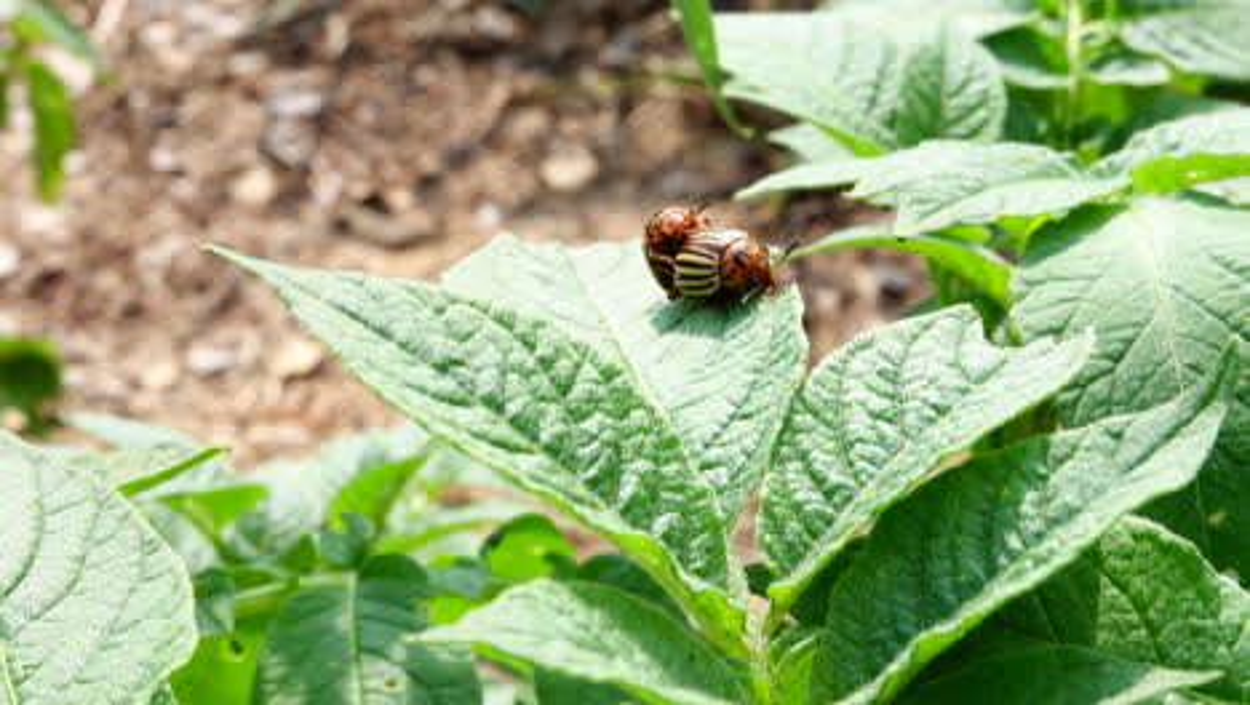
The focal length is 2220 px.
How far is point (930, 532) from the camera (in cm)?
16.1
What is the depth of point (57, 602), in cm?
16.5
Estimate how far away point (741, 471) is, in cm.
16.9
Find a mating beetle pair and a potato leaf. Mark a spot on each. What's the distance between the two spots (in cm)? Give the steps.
Mating beetle pair: at (703, 257), depth: about 19.3 cm
Potato leaf: at (663, 345), depth: about 18.4 cm
Offset in the image plane: about 0.9 cm
Depth offset = 19.3 - 18.4 = 0.9 cm
Total distance = sqrt(offset in the image plane^2 + depth offset^2) = sqrt(0.9^2 + 0.9^2) = 1.3 cm
